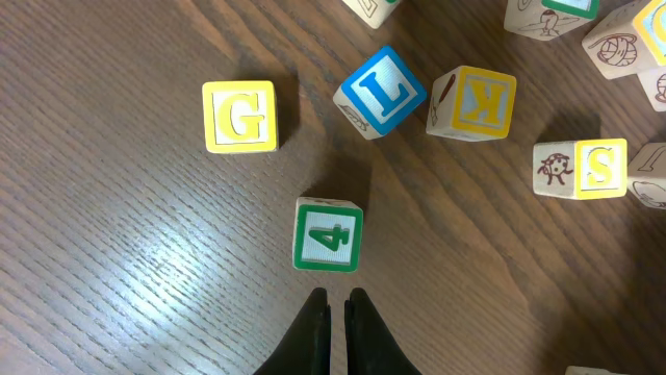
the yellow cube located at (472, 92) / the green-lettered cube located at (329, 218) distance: 8.9 cm
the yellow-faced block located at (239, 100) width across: 3.0 cm
